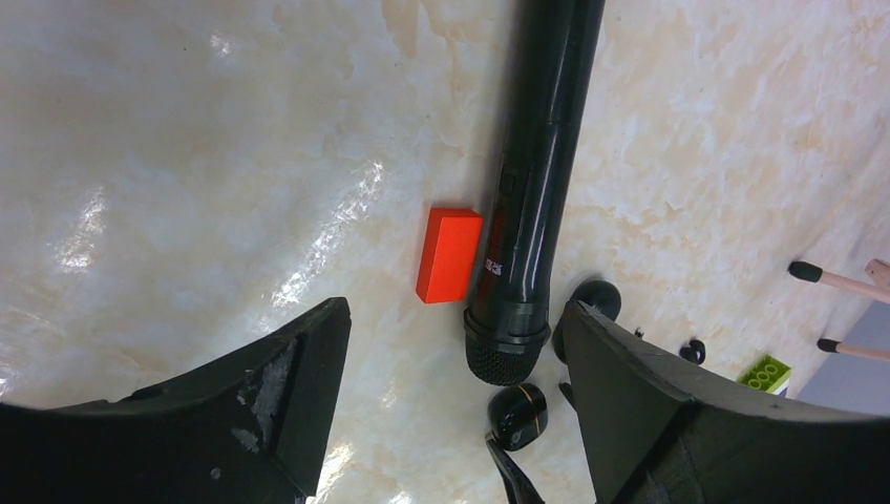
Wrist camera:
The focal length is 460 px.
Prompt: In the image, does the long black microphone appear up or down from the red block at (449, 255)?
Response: up

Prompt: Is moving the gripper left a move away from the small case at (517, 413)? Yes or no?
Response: yes

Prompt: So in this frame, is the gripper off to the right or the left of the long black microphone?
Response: left

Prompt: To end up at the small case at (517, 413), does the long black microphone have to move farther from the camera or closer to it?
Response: farther

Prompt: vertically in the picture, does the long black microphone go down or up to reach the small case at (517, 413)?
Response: down

